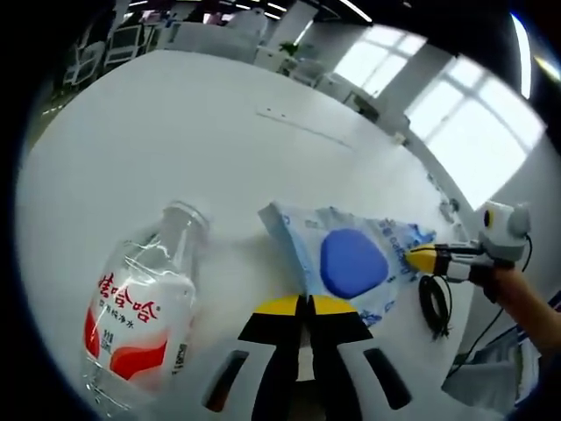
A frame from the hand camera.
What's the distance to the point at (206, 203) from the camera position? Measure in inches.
That's 6.0in.
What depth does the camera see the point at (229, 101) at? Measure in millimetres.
Around 289mm.
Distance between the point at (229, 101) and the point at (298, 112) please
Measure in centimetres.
Straight line: 18.7cm.
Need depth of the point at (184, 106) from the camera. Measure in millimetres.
217mm from the camera.
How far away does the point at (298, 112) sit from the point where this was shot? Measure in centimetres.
Roughly 41.6cm.
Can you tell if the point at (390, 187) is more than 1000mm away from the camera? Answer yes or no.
no
